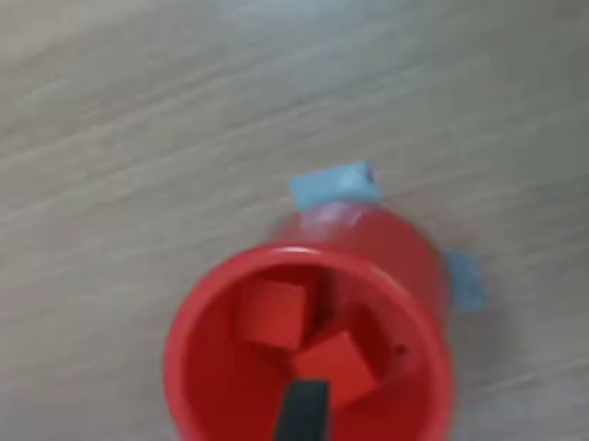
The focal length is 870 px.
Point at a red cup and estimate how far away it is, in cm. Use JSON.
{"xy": [338, 301], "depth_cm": 34.8}
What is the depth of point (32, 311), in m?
0.375
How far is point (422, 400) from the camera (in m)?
0.318
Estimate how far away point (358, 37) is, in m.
0.328
